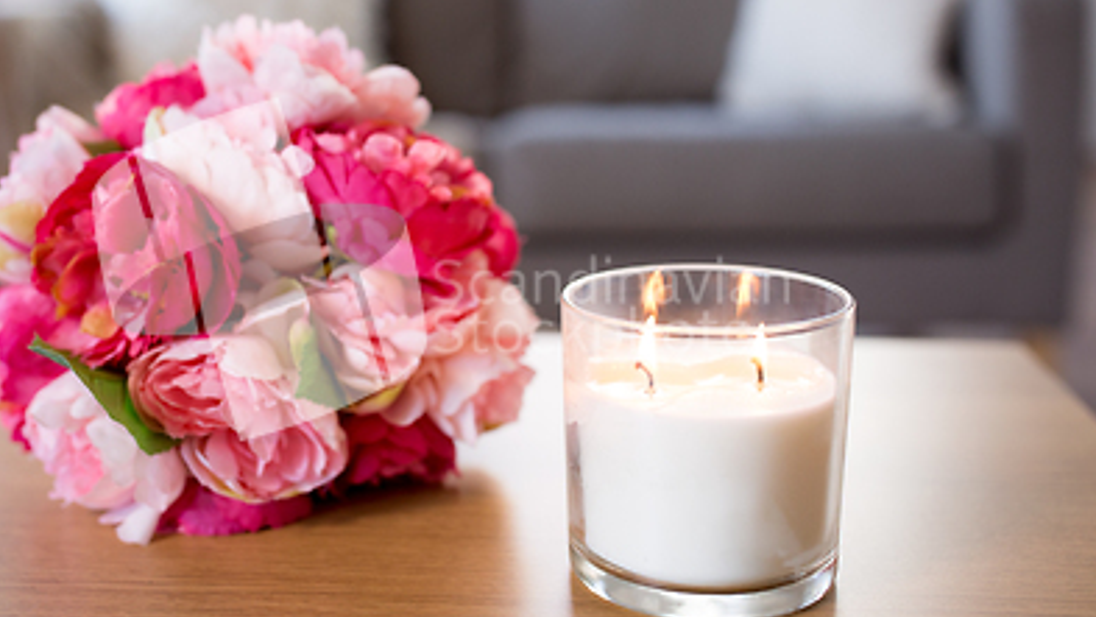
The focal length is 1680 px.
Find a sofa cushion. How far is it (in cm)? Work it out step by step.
Position in the image: (737, 171)
Edge pixels: (492, 166), (999, 182)
Size in pixels = sqrt((999 - 492)**2 + (182 - 166)**2) = 507 px
Physical size ~ 74.7 cm
Distance = focal length * physical size / size in pixels = 1680 * 74.7 / 507 = 247.5 cm
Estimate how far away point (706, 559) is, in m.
1.231
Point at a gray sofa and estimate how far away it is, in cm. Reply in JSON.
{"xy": [651, 124], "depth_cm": 261.2}
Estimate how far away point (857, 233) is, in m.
2.470
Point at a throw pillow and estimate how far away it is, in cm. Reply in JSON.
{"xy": [860, 4], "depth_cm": 267.2}
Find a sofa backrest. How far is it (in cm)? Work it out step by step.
Position in the image: (564, 18)
Edge pixels: (386, 29), (737, 6)
Size in pixels = sqrt((737 - 386)**2 + (29 - 6)**2) = 352 px
Physical size ~ 62.3 cm
Distance = focal length * physical size / size in pixels = 1680 * 62.3 / 352 = 297.3 cm
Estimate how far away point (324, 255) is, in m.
1.316
